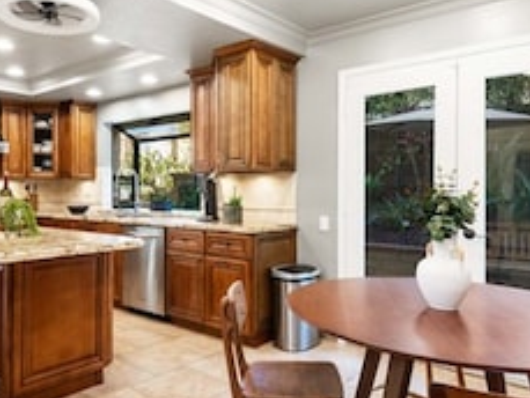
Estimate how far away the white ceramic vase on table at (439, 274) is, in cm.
192.9
